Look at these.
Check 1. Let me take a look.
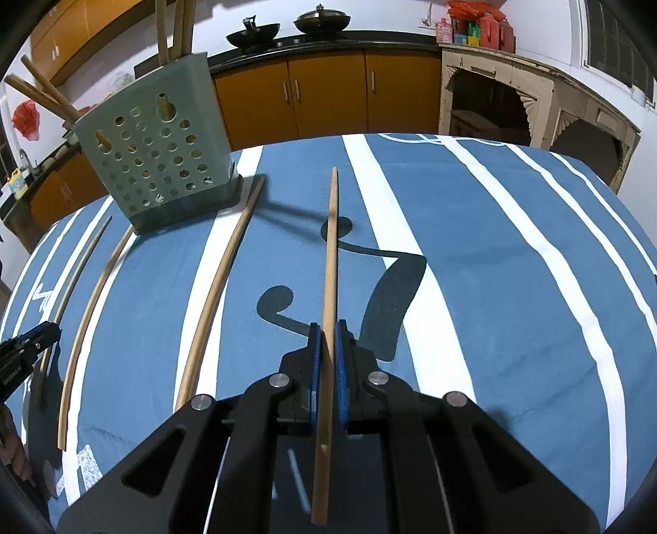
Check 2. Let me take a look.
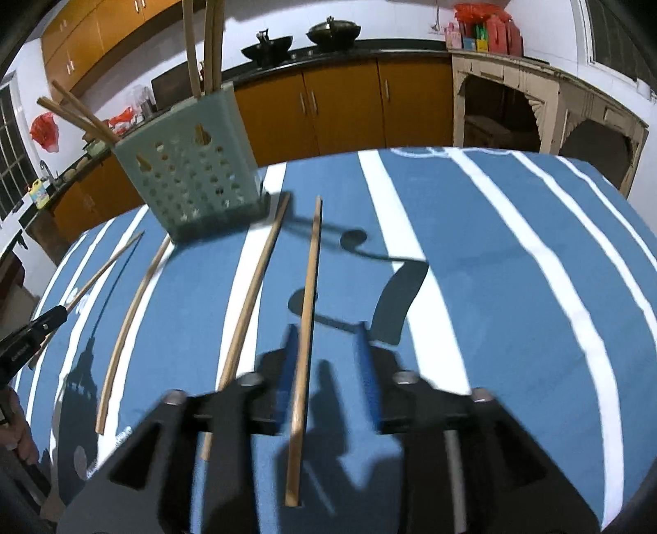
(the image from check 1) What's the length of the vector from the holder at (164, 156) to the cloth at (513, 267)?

289 millimetres

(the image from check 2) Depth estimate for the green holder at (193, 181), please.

216 millimetres

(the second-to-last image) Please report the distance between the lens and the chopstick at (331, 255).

168 millimetres

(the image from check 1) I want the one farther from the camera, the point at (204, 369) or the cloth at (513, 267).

the cloth at (513, 267)

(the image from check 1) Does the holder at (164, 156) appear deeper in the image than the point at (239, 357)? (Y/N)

Y

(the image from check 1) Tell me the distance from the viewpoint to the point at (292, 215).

202 millimetres

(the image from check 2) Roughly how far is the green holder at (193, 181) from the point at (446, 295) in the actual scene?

247 millimetres

